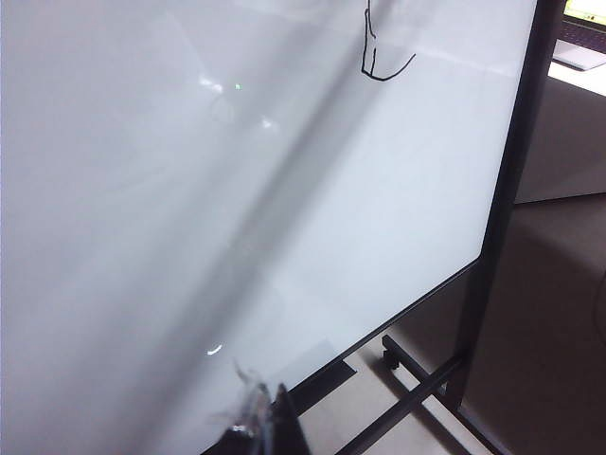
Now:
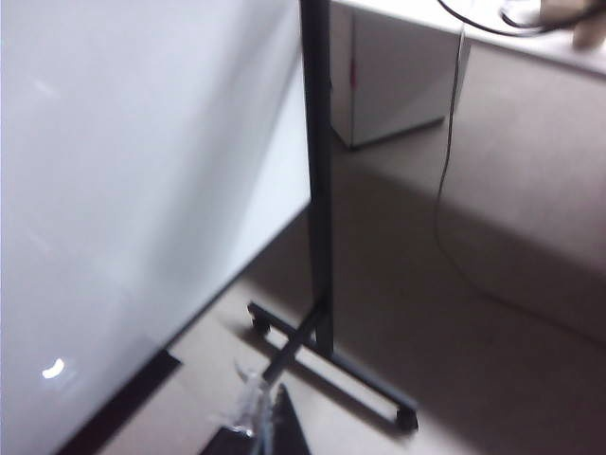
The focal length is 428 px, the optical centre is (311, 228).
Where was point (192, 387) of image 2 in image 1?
hidden
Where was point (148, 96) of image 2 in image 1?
[390, 170]
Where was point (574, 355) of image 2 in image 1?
out of view
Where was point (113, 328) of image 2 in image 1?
[318, 332]
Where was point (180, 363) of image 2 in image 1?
[355, 373]
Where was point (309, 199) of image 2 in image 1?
[478, 257]
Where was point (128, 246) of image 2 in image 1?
[346, 274]
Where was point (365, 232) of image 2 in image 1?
[510, 294]
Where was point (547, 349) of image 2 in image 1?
out of view
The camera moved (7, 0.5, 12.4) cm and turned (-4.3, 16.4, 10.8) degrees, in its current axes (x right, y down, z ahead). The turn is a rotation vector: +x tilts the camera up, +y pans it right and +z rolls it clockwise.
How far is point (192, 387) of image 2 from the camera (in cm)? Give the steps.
In image 1: hidden, so can't triangulate
Depth ≈ 118.8 cm
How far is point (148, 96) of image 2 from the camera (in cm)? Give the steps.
In image 1: (390, 170)
Lens distortion: small
With the camera's turn undone = (390, 170) rotated by (4.3, -16.4, -10.8) degrees = (252, 135)
Parallax in x = 252 - 148 = 104 px
Pixels from centre = 252 - 311 = -59 px
Depth = (focal length * move right - pixels from centre * move ahead) / parallax = (428 * 7 - (-59) * 12.4) / 104 = (2996 - (-731.6)) / 104 = 3727.6 / 104 = 35.8 cm
